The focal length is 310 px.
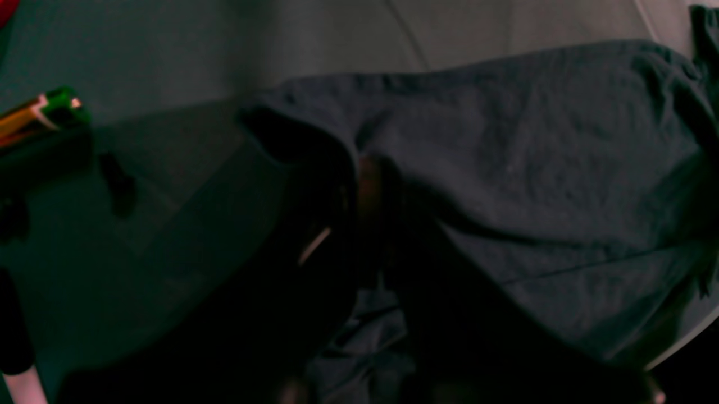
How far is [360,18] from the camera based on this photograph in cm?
15.0

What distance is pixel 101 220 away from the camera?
12.4cm

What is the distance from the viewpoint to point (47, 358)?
12.5 cm

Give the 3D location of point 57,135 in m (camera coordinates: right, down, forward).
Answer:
(-0.118, -0.027, 0.115)

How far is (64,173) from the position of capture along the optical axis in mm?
118

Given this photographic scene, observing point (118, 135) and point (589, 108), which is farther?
point (589, 108)

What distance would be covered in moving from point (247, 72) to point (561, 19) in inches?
7.60

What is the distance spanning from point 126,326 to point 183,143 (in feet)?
0.279

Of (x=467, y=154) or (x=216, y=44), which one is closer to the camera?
(x=216, y=44)

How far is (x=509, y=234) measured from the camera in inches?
7.58

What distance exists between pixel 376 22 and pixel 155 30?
98 millimetres

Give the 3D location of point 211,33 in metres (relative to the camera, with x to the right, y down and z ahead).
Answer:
(-0.065, -0.073, 0.128)

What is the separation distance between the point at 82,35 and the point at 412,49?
0.464 feet

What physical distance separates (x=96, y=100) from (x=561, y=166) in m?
0.252

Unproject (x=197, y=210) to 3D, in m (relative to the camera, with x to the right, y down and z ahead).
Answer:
(-0.076, 0.002, 0.137)

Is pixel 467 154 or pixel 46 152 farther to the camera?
pixel 467 154

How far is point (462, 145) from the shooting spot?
6.91 inches

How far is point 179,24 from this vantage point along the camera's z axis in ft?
0.405

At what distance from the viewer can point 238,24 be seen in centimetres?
13.1

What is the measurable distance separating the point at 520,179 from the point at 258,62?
164 mm

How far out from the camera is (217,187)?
138 millimetres
